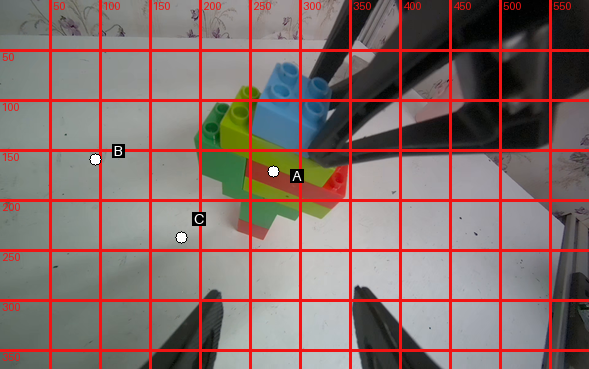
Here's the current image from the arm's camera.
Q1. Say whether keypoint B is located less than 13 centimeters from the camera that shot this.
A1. no

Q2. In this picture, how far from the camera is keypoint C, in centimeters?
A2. roughly 21.3 centimeters

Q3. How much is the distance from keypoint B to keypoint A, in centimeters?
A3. roughly 23.3 centimeters

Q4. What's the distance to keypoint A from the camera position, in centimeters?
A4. roughly 11.5 centimeters

